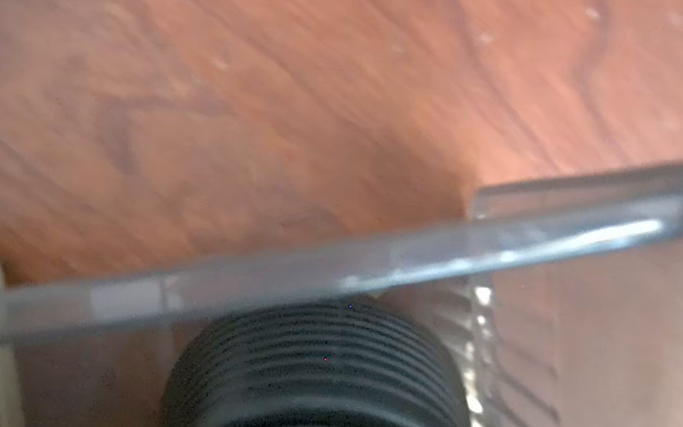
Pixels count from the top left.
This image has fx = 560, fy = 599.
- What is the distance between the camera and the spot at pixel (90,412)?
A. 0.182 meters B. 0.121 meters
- B
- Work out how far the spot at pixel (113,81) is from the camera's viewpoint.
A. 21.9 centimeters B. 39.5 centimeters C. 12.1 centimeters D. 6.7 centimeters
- C
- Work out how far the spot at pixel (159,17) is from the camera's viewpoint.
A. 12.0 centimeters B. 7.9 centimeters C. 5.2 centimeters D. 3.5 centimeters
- A
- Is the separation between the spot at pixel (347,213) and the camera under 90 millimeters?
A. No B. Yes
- A
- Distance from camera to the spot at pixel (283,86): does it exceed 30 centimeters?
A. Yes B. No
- B
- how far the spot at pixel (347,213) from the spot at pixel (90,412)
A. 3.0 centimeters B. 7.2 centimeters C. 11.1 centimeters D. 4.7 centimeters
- B
